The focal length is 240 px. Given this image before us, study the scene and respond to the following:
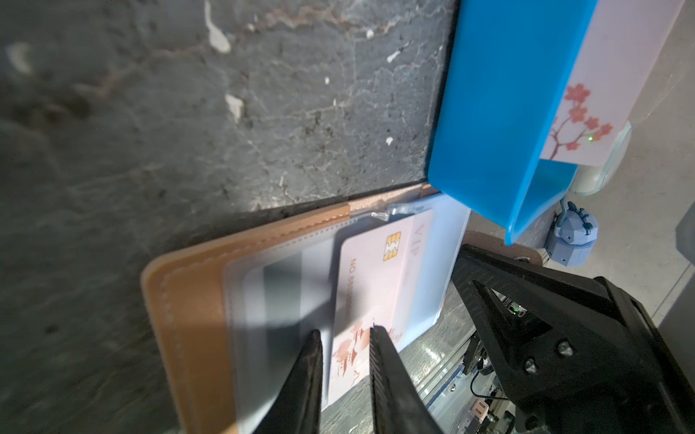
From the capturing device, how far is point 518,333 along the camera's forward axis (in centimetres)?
14.9

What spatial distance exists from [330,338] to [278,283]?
1.58 inches

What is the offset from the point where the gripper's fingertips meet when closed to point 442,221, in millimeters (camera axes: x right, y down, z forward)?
(48, -44, 27)

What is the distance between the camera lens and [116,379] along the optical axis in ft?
0.193

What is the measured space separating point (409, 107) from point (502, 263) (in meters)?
0.107

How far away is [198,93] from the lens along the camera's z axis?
0.050 m

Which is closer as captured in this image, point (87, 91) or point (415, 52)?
point (87, 91)

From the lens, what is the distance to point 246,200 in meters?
0.064

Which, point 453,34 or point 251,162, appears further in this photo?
point 453,34

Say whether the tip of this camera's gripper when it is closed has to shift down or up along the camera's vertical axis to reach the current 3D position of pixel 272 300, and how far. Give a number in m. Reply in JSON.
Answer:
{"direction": "up", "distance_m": 0.024}

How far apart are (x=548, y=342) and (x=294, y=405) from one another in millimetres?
137

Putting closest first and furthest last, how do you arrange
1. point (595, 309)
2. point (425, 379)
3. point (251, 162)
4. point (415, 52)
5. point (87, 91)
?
point (87, 91)
point (251, 162)
point (415, 52)
point (595, 309)
point (425, 379)

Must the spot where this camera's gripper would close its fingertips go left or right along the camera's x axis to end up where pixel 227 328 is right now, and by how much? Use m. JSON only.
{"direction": "left", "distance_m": 0.033}

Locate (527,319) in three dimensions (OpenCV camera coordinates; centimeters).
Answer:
(11.3, 6.5, 15.2)

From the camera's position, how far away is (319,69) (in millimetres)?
64

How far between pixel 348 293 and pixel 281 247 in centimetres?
3.7

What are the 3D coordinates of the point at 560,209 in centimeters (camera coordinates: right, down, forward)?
(36.0, 0.4, 40.8)

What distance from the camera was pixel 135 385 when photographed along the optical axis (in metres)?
0.062

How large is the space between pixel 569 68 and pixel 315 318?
104 mm

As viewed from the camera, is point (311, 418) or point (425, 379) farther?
point (425, 379)

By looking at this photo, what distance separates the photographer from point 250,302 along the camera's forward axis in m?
0.070

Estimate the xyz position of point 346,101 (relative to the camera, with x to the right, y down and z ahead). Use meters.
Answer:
(0.000, -0.030, 0.073)

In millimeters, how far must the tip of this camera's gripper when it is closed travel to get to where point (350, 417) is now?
96

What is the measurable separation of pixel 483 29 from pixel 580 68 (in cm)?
3.2

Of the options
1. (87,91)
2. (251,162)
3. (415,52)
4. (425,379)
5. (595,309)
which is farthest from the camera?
(425,379)

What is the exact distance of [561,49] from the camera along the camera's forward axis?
0.206 feet

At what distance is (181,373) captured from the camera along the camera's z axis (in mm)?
64
